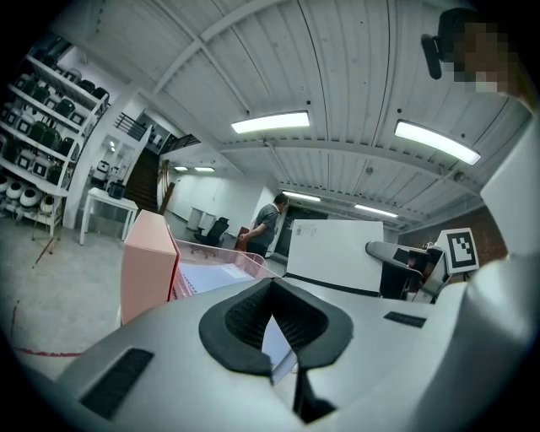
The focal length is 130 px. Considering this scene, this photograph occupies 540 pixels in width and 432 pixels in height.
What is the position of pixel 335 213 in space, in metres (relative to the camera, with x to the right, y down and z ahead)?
(2.390, -0.065, 4.435)

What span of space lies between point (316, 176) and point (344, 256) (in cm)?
327.9

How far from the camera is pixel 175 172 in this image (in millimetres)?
4899

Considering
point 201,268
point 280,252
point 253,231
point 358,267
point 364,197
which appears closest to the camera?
point 358,267

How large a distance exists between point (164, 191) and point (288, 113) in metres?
4.617

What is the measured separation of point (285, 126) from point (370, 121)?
1163 mm

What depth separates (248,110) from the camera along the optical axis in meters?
1.667

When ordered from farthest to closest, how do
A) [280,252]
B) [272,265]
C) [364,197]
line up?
[280,252]
[272,265]
[364,197]

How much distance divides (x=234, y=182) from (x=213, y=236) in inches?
74.80

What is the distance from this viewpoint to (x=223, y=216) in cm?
381.1

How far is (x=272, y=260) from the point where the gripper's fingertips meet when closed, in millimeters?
4984

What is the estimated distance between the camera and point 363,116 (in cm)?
118.9

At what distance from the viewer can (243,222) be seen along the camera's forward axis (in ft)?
11.614

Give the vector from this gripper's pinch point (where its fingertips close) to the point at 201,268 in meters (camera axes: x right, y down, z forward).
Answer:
(-0.172, 0.072, 0.155)

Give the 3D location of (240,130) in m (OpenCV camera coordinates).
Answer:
(-0.480, -1.322, 1.724)

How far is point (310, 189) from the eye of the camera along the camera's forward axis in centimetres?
383.6

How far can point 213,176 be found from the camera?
4374 mm

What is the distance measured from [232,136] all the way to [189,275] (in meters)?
3.116

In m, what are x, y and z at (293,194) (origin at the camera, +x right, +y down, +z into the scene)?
(0.674, -0.646, 3.808)

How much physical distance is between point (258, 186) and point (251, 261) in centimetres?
346.9

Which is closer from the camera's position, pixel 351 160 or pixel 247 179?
pixel 351 160

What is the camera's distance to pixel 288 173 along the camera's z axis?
137.51 inches

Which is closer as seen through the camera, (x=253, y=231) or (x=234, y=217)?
(x=253, y=231)

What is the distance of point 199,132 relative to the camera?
236.7 cm

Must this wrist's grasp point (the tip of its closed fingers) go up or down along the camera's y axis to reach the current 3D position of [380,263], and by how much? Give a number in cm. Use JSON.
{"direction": "down", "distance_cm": 3.2}

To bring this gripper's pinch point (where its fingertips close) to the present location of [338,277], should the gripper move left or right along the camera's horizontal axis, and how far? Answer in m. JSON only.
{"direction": "right", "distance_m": 0.117}

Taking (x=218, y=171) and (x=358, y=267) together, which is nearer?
(x=358, y=267)
